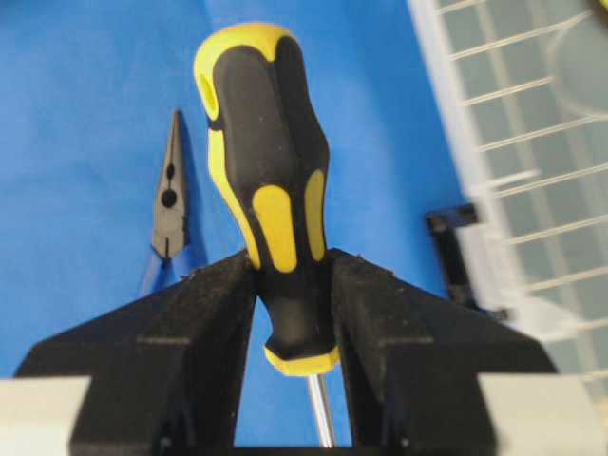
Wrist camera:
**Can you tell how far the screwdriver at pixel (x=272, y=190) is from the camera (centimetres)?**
12

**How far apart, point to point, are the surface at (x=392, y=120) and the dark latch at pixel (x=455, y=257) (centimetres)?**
8

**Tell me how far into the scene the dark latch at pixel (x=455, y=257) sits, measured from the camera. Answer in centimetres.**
29

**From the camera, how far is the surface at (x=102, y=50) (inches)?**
13

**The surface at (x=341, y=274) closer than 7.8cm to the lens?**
nope

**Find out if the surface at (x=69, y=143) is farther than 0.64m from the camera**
nope

